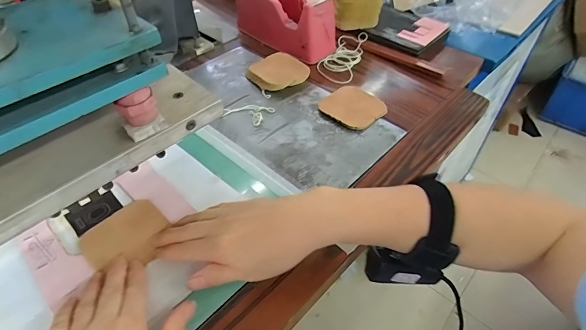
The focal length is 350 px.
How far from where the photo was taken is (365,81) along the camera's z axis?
0.56 metres

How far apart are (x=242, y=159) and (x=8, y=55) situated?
0.805 feet

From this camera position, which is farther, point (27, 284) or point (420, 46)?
point (420, 46)

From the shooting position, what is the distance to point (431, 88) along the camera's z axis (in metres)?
0.54

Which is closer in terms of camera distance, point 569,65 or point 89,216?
point 89,216

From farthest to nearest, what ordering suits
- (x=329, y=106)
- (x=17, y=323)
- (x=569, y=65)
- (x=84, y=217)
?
(x=569, y=65), (x=329, y=106), (x=84, y=217), (x=17, y=323)

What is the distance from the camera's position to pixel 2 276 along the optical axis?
0.34m

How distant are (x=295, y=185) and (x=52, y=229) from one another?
0.868 ft

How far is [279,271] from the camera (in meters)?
0.29

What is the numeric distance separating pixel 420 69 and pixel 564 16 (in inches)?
49.34

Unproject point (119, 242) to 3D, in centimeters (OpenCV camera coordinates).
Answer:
(-17.7, 7.9, 35.7)

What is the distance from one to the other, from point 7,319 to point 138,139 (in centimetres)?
20.3

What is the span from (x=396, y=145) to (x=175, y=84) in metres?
0.28

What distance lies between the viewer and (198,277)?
1.004 ft

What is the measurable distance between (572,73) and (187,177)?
1945 millimetres

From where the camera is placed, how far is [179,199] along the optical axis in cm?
39.6

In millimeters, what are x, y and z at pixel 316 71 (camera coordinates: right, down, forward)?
(38, -153, 571)

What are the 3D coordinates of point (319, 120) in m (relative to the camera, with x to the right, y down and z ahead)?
(0.038, -0.062, 0.489)

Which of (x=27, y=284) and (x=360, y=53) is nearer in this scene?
(x=27, y=284)

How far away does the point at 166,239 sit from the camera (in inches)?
13.60

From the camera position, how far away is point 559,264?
0.28 metres

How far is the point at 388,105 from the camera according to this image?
51.7cm

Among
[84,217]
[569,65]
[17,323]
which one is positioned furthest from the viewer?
[569,65]
